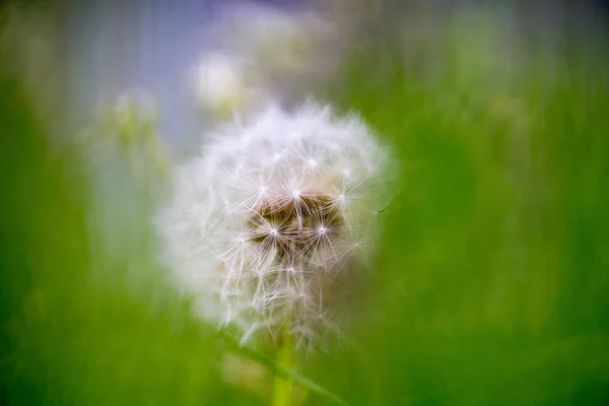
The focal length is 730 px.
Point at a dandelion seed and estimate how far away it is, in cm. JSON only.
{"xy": [275, 220], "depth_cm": 12.3}
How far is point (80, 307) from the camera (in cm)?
13.7
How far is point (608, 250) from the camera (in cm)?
13.8
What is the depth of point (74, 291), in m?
0.137
